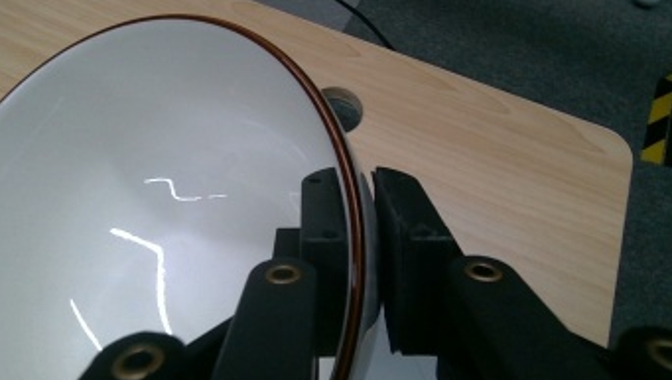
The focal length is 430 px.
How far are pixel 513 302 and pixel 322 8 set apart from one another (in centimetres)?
128.4

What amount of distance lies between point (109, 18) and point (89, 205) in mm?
310

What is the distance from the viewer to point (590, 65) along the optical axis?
3.914 feet

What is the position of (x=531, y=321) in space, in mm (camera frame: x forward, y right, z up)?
(57, 25, -17)

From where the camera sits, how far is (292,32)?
402mm

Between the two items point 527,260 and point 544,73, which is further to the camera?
point 544,73

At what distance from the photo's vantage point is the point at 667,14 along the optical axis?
1.288 metres

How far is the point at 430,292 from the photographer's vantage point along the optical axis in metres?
0.075

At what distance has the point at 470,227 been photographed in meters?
0.339

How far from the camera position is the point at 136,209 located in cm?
17.1

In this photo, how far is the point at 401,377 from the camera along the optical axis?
29.5cm

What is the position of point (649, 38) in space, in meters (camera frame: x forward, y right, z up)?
(1.246, 0.906, 0.440)

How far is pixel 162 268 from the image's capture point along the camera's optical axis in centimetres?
17.5

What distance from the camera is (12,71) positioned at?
0.368 meters

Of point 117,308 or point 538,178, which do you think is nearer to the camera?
point 117,308

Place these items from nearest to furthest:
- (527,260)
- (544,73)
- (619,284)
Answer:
(527,260)
(619,284)
(544,73)

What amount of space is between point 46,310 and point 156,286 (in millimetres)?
40

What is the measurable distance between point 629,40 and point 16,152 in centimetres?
151.3

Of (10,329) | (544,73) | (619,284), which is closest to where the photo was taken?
(10,329)

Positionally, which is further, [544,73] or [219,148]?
[544,73]

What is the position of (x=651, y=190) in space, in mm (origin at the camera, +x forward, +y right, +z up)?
(1047, 754, 1)

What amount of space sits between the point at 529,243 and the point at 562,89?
0.988 m

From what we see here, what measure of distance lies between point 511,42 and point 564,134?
95.9 cm
